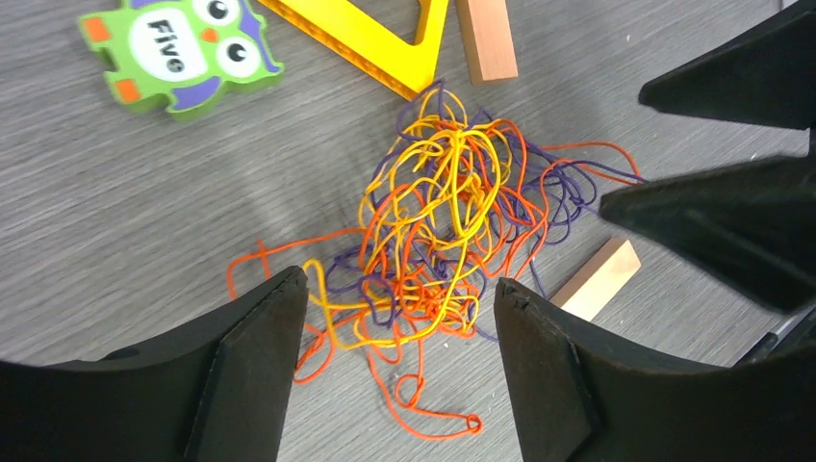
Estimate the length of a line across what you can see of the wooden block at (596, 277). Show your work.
True size ≈ 2.8 cm
Opposite edges: (584, 265), (614, 295)
Size in pixels = √((614 - 584)² + (295 - 265)²) = 42 px
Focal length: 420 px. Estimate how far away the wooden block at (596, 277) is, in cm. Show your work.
Distance = focal length × true size / size in pixels = 420 × 2.8 / 42 = 28.0 cm
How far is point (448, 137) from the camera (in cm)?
21.8
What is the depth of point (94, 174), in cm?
18.1
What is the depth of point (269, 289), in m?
0.12
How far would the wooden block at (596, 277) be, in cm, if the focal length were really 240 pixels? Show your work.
Distance = focal length × true size / size in pixels = 240 × 2.8 / 42 = 16.0 cm
